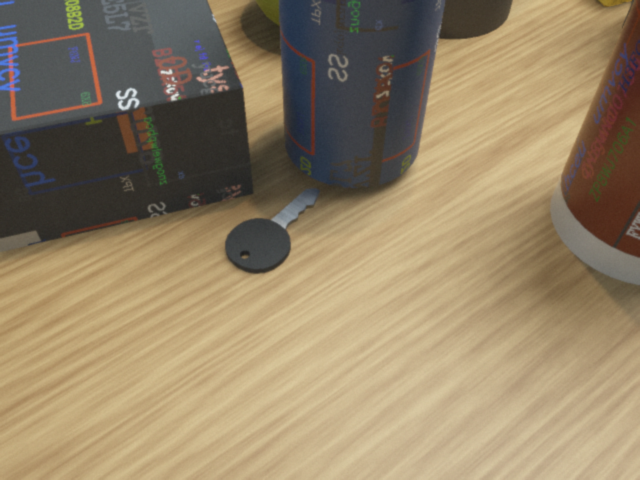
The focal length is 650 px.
camera to the key at pixel (266, 237) distance pls
Report lengths in centimetres. Round it.
Answer: Close to 26 cm.
camera to the spot at (577, 180) distance pls
Report lengths in centimetres. Round it.
Answer: Close to 25 cm.
camera to the spot at (404, 225) distance pls
Report lengths in centimetres. Round it.
Answer: Close to 27 cm.
camera to the spot at (129, 142) distance pls
Report lengths in centimetres. Round it.
Answer: Close to 24 cm.
camera to the spot at (84, 114) distance pls
Report lengths in centimetres. Round it.
Answer: Close to 22 cm.
camera to the spot at (371, 359) distance pls
Report lengths in centimetres. Round it.
Answer: Close to 23 cm.
depth from camera for the spot at (413, 159)
Report lengths in centimetres. Round it.
Answer: Estimated at 28 cm.
